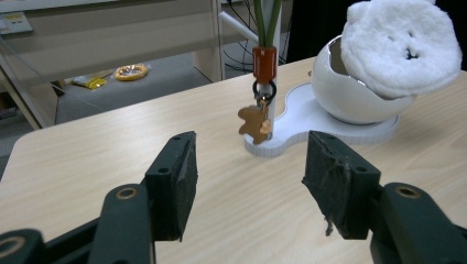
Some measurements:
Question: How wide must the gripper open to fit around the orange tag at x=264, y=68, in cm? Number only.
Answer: 2.3

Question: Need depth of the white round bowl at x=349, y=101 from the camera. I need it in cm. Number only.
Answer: 29.0

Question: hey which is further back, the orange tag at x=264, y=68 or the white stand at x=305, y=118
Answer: white stand

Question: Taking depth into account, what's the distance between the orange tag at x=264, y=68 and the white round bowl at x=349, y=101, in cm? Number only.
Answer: 12.0

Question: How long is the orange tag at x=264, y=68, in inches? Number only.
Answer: 1.5

